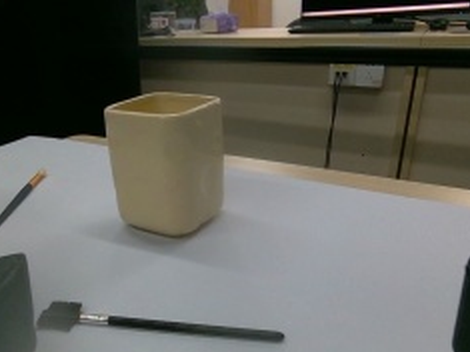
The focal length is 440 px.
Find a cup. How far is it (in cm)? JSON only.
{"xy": [165, 125], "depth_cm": 33.5}
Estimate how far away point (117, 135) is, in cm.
36.2
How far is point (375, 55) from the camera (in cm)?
105.5
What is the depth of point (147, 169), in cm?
36.1
